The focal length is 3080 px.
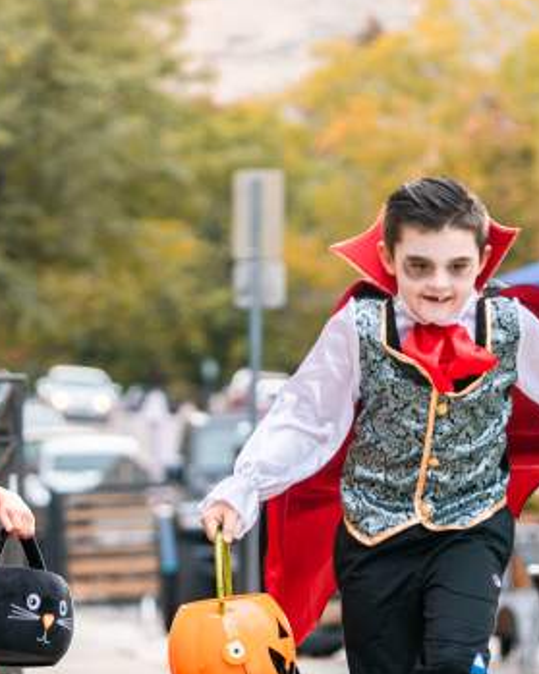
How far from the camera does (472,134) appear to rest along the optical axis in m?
69.1

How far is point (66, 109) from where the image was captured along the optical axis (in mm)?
55347

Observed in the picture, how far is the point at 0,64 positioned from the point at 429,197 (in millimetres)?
48744

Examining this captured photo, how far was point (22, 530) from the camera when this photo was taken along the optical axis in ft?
24.2

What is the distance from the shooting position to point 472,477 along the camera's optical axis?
7107mm

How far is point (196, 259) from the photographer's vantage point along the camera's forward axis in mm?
68049

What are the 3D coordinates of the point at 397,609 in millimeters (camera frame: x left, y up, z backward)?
(-293, -626, -7092)

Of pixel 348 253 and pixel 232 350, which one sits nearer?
pixel 348 253

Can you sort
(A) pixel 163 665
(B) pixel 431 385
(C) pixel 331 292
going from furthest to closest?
(C) pixel 331 292
(A) pixel 163 665
(B) pixel 431 385

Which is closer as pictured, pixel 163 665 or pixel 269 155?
pixel 163 665

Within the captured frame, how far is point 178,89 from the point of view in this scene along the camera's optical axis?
63.4 metres

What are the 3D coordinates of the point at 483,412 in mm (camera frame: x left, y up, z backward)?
(-495, -174, -7135)

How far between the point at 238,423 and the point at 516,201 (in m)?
29.0

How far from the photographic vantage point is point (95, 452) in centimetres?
4712

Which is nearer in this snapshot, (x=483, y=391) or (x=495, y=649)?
(x=483, y=391)

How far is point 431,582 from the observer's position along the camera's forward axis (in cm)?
704

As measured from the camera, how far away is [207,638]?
6.79 metres

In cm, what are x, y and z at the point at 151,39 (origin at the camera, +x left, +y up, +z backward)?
(222, 561, -5806)

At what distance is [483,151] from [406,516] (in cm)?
6123

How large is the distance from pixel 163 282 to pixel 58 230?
406 centimetres

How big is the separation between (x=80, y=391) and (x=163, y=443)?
572 inches

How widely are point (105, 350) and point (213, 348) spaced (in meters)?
3.26

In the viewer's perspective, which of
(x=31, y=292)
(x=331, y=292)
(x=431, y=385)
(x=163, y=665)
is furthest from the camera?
(x=331, y=292)
